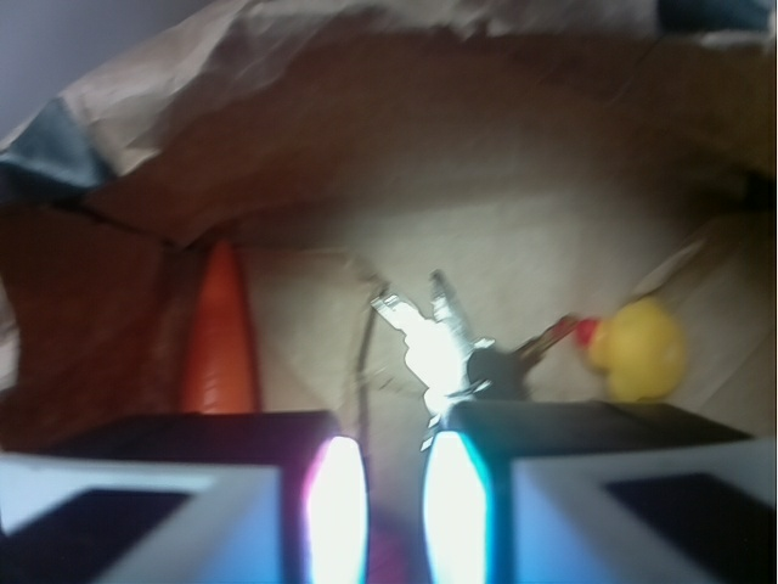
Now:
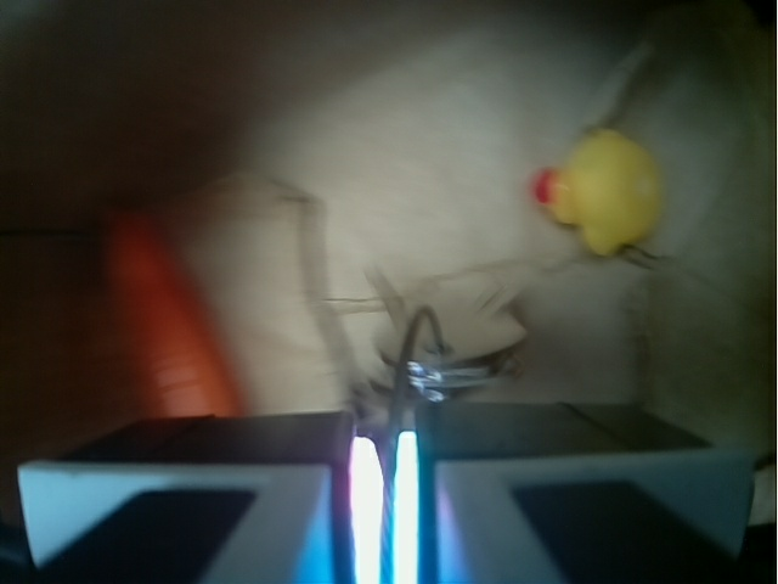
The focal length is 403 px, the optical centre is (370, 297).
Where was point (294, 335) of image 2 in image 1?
[333, 396]
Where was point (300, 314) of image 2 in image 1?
[345, 379]
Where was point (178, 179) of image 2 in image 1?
[281, 231]
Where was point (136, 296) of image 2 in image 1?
[209, 316]
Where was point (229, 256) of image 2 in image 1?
[300, 308]
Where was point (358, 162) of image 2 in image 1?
[437, 267]
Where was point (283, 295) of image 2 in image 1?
[336, 357]
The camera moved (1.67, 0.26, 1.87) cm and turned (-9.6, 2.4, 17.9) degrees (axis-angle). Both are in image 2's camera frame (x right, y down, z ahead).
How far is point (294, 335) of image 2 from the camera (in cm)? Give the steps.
Match in image 1: (333, 396)
Lens distortion: small
Corrected for the turn = (333, 396) rotated by (9.6, -2.4, -17.9) degrees = (339, 337)
Shift in x = 339 − 294 = 45 px
Pixels from centre = 339 − 370 = -31 px
Depth = (focal length × move right − pixels from centre × move ahead) / shift = (403 × 1.67 − (-31) × 1.87) / 45 = (673.01 − (-57.97)) / 45 = 730.98 / 45 = 16.2 cm
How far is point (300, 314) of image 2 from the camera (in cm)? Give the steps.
Match in image 1: (345, 379)
Lens distortion: small
Corrected for the turn = (345, 379) rotated by (9.6, -2.4, -17.9) degrees = (345, 318)
Shift in x = 345 − 300 = 45 px
Pixels from centre = 345 − 370 = -25 px
Depth = (focal length × move right − pixels from centre × move ahead) / shift = (403 × 1.67 − (-25) × 1.87) / 45 = (673.01 − (-46.75)) / 45 = 719.76 / 45 = 16.0 cm
